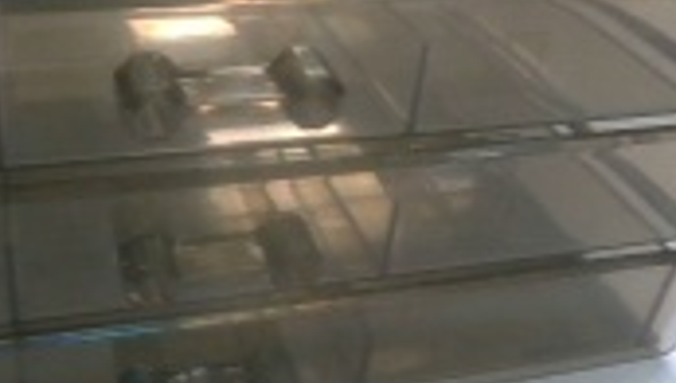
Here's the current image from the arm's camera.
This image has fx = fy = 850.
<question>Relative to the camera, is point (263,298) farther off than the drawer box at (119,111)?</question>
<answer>Yep.</answer>
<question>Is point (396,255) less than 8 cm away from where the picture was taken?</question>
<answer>Nope.</answer>
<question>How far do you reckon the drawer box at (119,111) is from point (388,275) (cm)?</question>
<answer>6.8 cm.</answer>
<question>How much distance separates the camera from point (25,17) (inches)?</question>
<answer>4.7 in.</answer>
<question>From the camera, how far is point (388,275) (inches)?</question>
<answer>6.9 in.</answer>
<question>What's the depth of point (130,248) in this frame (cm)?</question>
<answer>14.8 cm.</answer>
